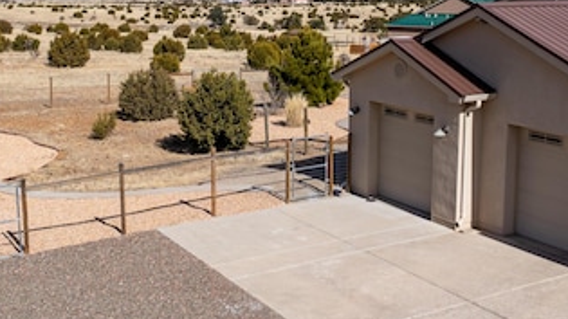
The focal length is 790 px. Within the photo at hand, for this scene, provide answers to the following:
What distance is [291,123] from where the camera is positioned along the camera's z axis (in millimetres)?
27643

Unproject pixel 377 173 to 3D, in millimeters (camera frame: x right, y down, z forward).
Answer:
(2021, 302, 17355)

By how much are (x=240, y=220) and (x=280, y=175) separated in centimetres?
407

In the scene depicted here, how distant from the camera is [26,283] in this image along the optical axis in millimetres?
12472

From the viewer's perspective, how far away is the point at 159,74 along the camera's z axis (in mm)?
28755

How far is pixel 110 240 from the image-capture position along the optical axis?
574 inches

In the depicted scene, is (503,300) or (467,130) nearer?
(503,300)

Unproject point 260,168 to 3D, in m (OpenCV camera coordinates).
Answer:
(-0.62, 0.23, 20.67)

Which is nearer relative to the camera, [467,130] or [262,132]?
[467,130]

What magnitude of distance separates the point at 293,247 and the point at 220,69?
29353mm

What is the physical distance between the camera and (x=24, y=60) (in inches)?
1735

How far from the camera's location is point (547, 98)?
13566mm

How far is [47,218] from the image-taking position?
16166 millimetres

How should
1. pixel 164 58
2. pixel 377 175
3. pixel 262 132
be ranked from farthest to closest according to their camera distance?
1. pixel 164 58
2. pixel 262 132
3. pixel 377 175

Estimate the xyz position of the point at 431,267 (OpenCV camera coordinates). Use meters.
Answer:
(2.41, 1.76, 13.29)

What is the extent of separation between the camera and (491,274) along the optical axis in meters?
13.0

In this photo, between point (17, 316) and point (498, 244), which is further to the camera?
point (498, 244)

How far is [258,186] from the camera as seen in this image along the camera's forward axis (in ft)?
61.0

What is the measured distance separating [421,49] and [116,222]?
274 inches

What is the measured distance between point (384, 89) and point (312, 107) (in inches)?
582

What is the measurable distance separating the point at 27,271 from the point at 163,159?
362 inches

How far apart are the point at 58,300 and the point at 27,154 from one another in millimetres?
11623

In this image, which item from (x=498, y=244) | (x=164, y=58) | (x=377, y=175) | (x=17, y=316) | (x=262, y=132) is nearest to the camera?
(x=17, y=316)
